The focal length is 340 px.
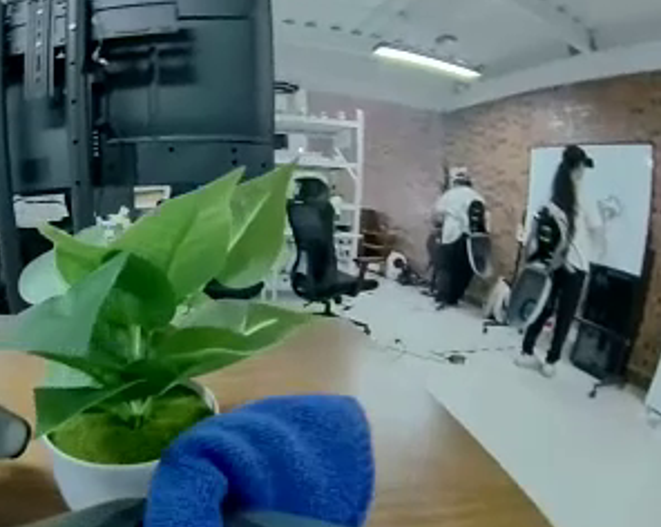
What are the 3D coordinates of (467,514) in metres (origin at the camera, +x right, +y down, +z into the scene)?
(0.116, 0.172, 0.217)

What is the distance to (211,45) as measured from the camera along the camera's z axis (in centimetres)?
77.1

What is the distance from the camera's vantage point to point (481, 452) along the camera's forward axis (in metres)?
0.298

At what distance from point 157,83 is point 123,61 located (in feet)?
0.352

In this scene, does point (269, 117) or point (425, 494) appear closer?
point (425, 494)

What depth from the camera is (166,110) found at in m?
0.744

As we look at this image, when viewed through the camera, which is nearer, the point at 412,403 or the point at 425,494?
the point at 425,494

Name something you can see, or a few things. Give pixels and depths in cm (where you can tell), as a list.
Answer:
- blue cloth (266, 454): 9.3 cm
- leafy green plant (155, 295)
- flower pot (103, 476)

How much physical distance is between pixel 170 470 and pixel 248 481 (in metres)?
0.024

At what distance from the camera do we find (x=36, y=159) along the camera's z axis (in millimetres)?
614

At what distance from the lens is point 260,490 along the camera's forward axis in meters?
0.087

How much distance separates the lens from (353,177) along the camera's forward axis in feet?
12.160

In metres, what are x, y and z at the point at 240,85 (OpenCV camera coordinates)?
(-0.194, -0.450, 0.811)

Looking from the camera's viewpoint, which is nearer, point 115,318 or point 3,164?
point 115,318

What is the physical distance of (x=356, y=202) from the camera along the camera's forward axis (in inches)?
147.26

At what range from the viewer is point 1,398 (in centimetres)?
21.3

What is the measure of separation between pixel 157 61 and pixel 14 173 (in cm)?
45.8

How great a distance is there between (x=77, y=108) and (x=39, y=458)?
720mm
